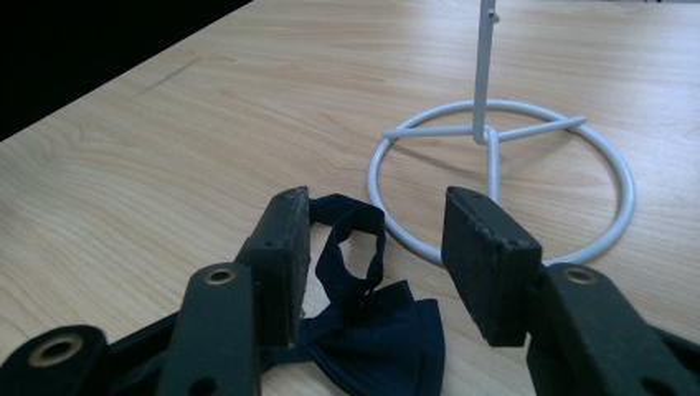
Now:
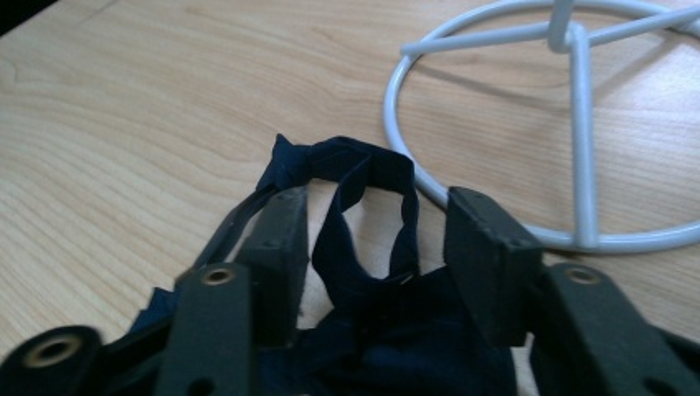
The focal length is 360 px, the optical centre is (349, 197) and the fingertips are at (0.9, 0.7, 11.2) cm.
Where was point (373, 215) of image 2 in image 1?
[357, 250]
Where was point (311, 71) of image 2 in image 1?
[316, 145]
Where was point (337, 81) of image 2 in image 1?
[335, 154]
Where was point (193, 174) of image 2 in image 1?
[226, 217]
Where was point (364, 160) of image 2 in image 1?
[351, 210]
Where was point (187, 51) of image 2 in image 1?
[221, 125]
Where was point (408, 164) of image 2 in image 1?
[381, 214]
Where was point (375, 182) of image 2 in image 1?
[358, 226]
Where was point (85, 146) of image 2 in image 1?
[139, 193]
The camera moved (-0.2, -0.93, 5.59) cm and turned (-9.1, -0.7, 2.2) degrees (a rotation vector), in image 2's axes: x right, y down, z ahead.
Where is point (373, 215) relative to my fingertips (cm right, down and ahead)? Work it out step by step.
Same point in image 1: (357, 250)
Lens distortion: small
With the camera's turn undone = (357, 250) rotated by (9.1, 0.7, -2.2) degrees = (362, 192)
Disparity in y = 192 - 215 = -23 px
Pixels from centre = 192 - 197 = -5 px
Depth = (focal length * move down - pixels from centre * move ahead) / disparity = (360 * (-0.93) - (-5) * 5.59) / (-23) = (-334.8 - (-27.95)) / (-23) = -306.85 / (-23) = 13.3 cm
Right of the camera = (x - centre x) * depth / focal length = (373 - 349) * 13.3 / 360 = 0.9 cm
Down from the camera = (y - centre y) * depth / focal length = (215 - 197) * 13.3 / 360 = 0.7 cm
Offset = (right, down, depth) - fingertips = (0.9, 0.7, 13.3) - (0.9, 0.7, 11.2) = (0.0, 0.0, 2.1) cm
Would closing now pinch that exact spot? no
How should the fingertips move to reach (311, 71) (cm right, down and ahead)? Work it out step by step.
Same point in image 1: (316, 145)
Lens distortion: small
With the camera's turn undone = (316, 145) rotated by (9.1, 0.7, -2.2) degrees = (316, 86)
Disparity in y = 86 - 71 = 15 px
Pixels from centre = 86 - 197 = -111 px
Depth = (focal length * move down - pixels from centre * move ahead) / disparity = (360 * (-0.93) - (-111) * 5.59) / 15 = (-334.8 - (-620.49)) / 15 = 285.69 / 15 = 19.0 cm
Right of the camera = (x - centre x) * depth / focal length = (311 - 349) * 19.0 / 360 = -2.0 cm
Down from the camera = (y - centre y) * depth / focal length = (71 - 197) * 19.0 / 360 = -6.7 cm
Offset = (right, down, depth) - fingertips = (-2.0, -6.7, 19.0) - (0.9, 0.7, 11.2) = (-2.9, -7.4, 7.8) cm
Would closing now pinch that exact spot? no
